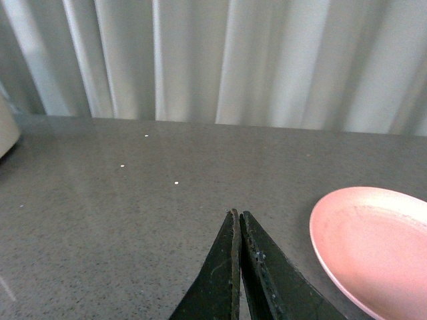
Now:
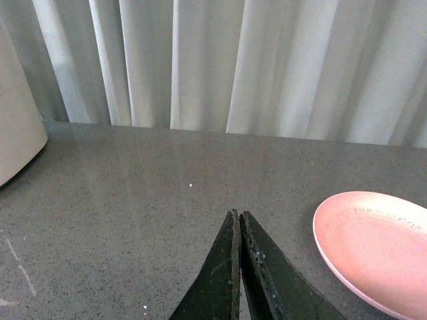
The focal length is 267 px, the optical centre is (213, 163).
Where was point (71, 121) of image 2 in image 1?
[47, 113]
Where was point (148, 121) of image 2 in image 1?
[132, 112]
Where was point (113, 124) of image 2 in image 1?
[93, 116]
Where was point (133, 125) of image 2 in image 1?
[116, 116]
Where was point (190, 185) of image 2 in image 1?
[176, 182]
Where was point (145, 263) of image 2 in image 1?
[123, 275]
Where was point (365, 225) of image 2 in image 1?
[367, 224]
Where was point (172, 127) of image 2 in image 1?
[158, 118]
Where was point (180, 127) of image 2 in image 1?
[166, 117]
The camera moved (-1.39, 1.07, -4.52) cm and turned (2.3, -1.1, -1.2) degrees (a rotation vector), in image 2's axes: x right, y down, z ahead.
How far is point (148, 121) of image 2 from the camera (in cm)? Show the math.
Match in image 1: (132, 112)
Lens distortion: small
With the camera's turn undone = (132, 112) rotated by (-2.3, 1.1, 1.2) degrees = (139, 122)
Parallax in x = 139 - 148 = -9 px, too small to triangulate
Estimated depth ~ 74.5 cm
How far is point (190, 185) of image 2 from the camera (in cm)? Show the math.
Match in image 1: (176, 182)
Lens distortion: small
With the camera's turn undone = (176, 182) rotated by (-2.3, 1.1, 1.2) degrees = (181, 192)
Parallax in x = 181 - 190 = -9 px, too small to triangulate
Estimated depth ~ 52.4 cm
